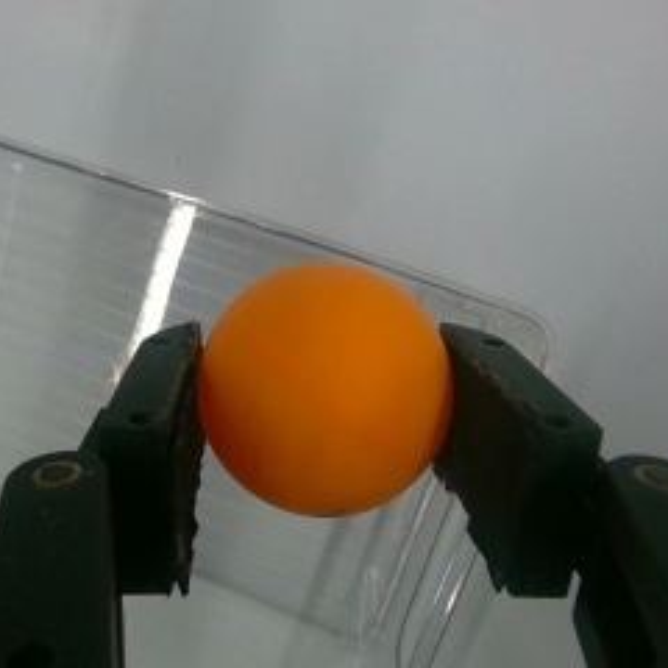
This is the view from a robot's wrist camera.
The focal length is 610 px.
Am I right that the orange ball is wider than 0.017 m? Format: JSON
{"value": true}

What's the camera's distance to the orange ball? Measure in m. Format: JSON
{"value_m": 0.076}

